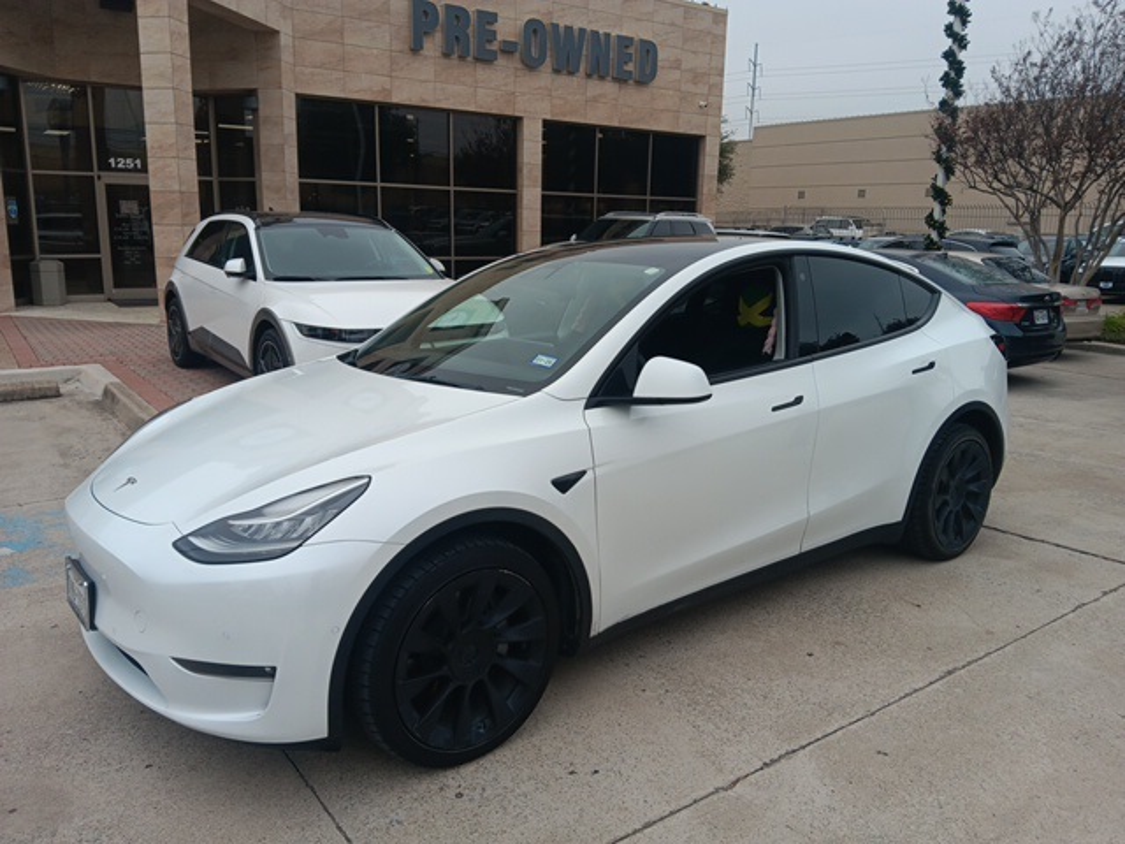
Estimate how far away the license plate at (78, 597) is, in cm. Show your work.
Edge pixels: (77, 559), (82, 627)
Real size ≈ 21.4 cm
Size in pixels = √((82 - 77)² + (627 - 559)²) = 68 px
Focal length ≈ 840 px
Distance from the camera = focal length × real size / size in pixels = 840 × 21.4 / 68 = 264.4 cm
